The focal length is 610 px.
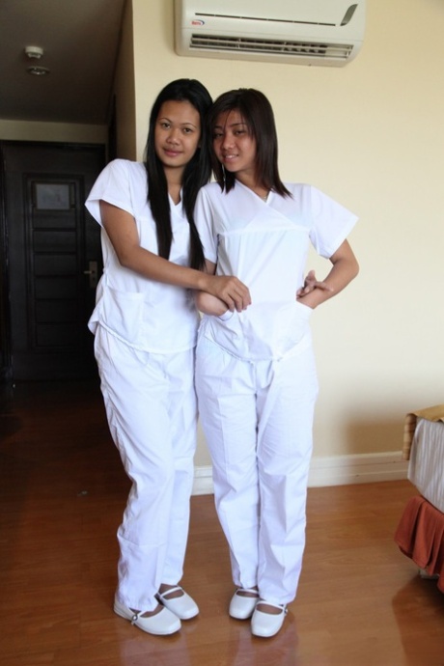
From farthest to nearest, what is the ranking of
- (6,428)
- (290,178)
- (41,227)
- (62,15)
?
(41,227)
(6,428)
(62,15)
(290,178)

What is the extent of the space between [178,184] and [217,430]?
67 cm

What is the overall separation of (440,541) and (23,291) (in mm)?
4275

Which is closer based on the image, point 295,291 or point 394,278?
point 295,291

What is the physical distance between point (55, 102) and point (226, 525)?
4029 mm

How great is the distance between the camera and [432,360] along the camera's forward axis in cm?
287

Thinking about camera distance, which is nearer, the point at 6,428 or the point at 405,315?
the point at 405,315

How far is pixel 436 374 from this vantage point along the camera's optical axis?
288 cm

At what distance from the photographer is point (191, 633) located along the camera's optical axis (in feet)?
5.52

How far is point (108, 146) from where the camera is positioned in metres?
5.04

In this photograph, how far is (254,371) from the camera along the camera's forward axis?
1581 millimetres

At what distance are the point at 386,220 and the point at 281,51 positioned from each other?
2.78ft

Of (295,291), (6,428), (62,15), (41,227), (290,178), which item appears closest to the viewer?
(295,291)

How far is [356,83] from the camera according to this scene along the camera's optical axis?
262 cm

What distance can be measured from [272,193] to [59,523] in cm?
158

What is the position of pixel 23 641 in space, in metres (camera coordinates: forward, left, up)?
(1.65, 0.53, -0.83)

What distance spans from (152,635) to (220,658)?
0.68 feet

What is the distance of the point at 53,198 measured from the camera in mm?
5215

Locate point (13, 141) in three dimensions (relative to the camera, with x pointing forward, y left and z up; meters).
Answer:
(5.11, 1.73, 1.60)

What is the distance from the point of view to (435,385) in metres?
2.88

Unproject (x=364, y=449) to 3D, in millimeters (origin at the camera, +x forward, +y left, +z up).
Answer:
(2844, -661, -540)

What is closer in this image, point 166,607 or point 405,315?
point 166,607

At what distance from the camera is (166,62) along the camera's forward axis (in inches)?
96.3
